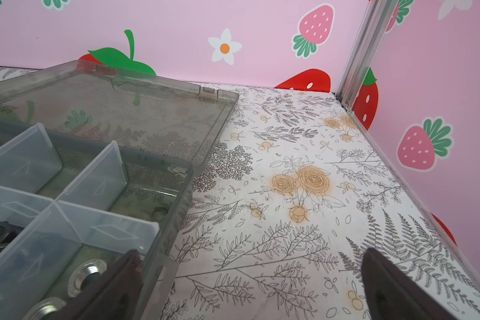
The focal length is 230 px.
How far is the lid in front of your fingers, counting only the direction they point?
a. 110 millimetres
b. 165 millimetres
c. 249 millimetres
c
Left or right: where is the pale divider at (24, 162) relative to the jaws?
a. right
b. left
b
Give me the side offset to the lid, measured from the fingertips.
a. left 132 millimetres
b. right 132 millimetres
a
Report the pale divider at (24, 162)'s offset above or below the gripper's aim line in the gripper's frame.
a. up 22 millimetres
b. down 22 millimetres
b
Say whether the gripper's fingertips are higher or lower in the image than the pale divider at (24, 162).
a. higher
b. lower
b
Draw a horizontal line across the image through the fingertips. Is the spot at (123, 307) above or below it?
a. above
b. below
b
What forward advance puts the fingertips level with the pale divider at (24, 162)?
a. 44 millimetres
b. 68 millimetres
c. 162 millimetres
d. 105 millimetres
d
